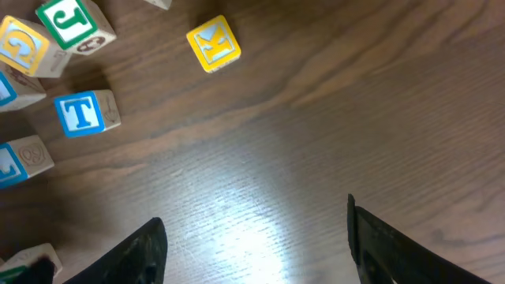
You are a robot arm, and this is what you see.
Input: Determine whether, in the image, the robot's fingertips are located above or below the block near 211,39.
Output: below
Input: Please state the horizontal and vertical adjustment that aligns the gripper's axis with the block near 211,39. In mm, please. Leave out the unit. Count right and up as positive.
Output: (-29, 62)
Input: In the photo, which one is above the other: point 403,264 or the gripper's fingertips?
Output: the gripper's fingertips
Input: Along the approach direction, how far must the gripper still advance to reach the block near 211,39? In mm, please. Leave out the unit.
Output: 124
